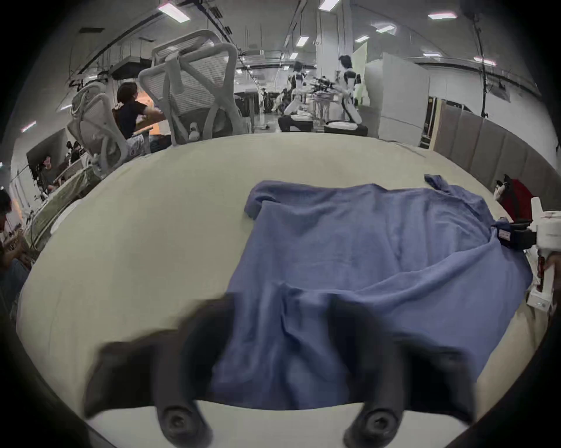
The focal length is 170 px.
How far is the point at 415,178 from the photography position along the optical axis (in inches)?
13.06

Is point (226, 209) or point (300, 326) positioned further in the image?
point (226, 209)

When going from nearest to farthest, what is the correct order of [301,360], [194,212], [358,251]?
[301,360], [358,251], [194,212]

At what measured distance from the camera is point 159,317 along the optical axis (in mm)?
111

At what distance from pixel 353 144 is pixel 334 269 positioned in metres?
0.563

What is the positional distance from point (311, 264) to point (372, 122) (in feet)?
10.930

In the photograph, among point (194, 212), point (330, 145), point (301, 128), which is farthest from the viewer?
point (301, 128)

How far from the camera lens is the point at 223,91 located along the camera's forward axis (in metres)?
0.598

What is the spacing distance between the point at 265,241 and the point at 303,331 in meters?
0.100

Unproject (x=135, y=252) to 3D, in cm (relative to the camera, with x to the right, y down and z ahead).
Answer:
(-19.8, 3.8, 16.8)

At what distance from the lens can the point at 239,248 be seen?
0.177 meters

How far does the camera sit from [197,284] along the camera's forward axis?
0.142 m

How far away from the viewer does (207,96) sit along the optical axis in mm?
593

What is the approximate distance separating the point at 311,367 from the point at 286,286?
6.9 centimetres

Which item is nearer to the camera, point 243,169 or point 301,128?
point 243,169

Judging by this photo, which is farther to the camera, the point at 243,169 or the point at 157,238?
the point at 243,169

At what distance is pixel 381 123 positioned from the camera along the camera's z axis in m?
2.131

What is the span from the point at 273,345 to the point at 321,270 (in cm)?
8.3

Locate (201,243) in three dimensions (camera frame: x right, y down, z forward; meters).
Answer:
(-0.095, 0.022, 0.183)

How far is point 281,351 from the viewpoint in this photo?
0.094 meters

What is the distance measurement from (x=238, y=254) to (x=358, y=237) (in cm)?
14.0

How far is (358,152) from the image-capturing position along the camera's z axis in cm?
46.0

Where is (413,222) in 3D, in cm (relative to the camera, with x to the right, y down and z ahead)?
(20.4, -0.3, 20.4)
